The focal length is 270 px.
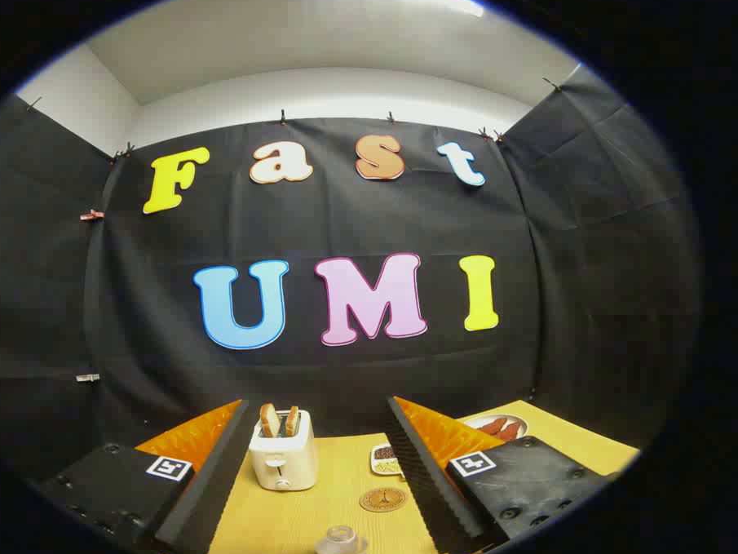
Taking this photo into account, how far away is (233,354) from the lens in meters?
0.678

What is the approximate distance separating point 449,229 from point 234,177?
0.801 m

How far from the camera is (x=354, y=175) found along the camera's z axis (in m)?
0.896

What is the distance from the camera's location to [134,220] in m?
0.656

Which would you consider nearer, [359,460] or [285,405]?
[359,460]

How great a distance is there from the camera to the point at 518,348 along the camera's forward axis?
97.2cm

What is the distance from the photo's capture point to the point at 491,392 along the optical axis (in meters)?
0.901

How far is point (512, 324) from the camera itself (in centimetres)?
97.7

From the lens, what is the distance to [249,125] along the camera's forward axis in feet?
2.775

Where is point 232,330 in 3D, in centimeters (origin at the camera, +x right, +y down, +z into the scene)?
(-39.6, 17.6, 69.1)

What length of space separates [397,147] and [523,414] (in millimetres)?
1203

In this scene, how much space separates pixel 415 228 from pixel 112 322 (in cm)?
112.7

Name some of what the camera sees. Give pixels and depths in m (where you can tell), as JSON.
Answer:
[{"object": "small patterned dish", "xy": [385, 458], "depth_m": 0.494}, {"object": "round brown coaster", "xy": [382, 499]}, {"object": "yellow table", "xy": [298, 519]}, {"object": "white toaster", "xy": [282, 460], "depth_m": 0.348}]

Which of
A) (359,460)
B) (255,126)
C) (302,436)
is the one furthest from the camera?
(255,126)

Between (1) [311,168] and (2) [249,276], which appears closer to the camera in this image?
(2) [249,276]

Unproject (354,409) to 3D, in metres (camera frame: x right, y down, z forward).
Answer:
(-0.030, 0.473, 0.743)

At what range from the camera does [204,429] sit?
86 millimetres

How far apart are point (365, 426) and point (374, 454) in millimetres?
231
